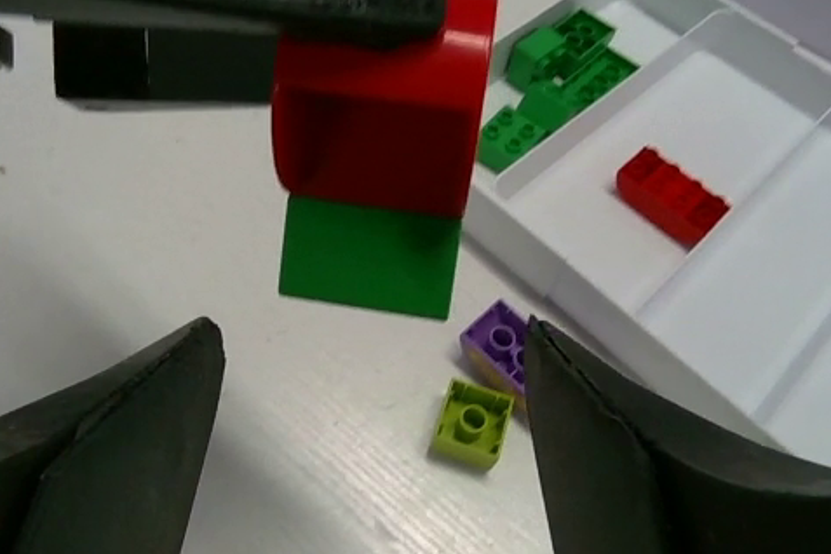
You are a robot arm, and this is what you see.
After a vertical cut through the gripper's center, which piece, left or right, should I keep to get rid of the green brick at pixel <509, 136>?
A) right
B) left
B
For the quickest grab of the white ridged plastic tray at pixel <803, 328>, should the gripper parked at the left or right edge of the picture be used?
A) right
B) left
A
